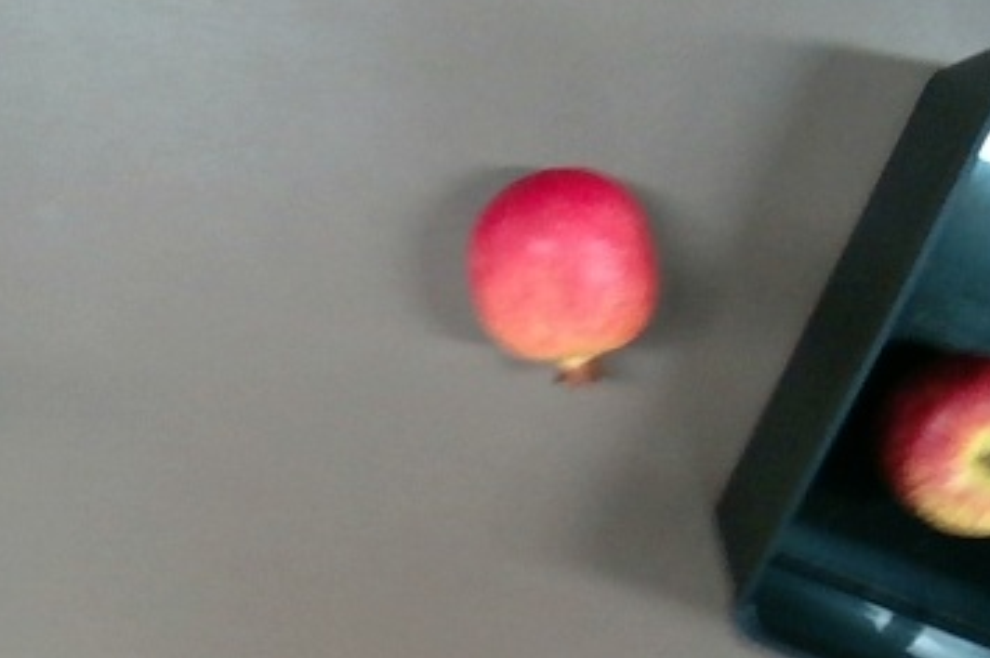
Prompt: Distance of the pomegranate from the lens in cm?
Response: 40.6

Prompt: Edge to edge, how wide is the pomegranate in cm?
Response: 7.4

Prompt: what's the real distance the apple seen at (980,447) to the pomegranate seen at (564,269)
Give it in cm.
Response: 17.7

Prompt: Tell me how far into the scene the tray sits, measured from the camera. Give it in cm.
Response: 40.2

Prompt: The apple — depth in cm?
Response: 41.8

